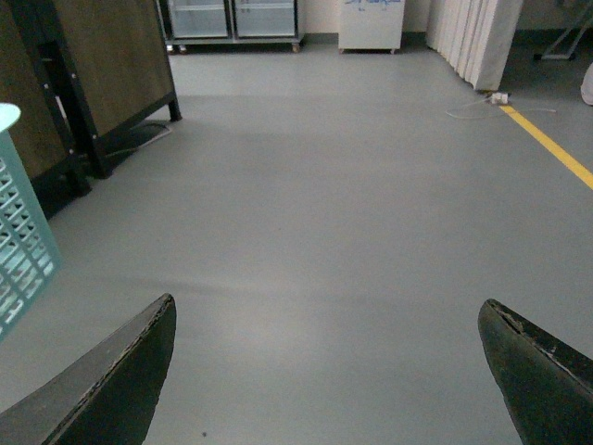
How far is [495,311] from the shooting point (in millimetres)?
92

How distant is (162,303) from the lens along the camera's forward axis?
9.1cm

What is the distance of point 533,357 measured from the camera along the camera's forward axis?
7.8 centimetres

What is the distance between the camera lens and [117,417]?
72 millimetres

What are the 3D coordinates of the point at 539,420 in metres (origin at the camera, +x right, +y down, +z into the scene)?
(0.052, 0.041, 0.078)

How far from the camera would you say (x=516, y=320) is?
86mm

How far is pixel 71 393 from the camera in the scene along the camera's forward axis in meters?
0.064

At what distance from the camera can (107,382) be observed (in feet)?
0.224

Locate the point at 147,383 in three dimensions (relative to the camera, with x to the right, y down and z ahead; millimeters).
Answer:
(-34, 35, 83)

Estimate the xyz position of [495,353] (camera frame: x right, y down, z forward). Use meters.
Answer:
(0.049, 0.032, 0.091)

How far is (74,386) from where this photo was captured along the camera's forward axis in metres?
0.066

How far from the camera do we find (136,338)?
78mm
